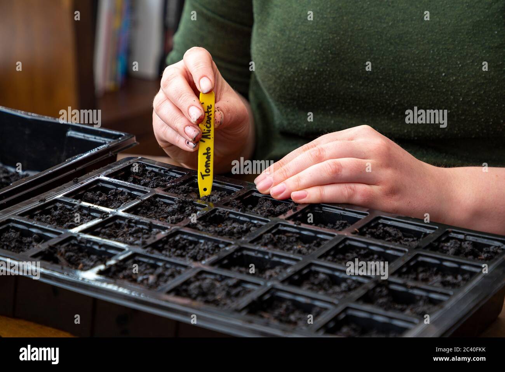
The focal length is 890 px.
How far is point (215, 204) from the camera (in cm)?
75.9
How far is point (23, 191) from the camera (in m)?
0.771
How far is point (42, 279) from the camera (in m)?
0.632
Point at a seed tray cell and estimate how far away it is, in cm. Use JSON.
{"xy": [365, 325], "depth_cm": 60.8}
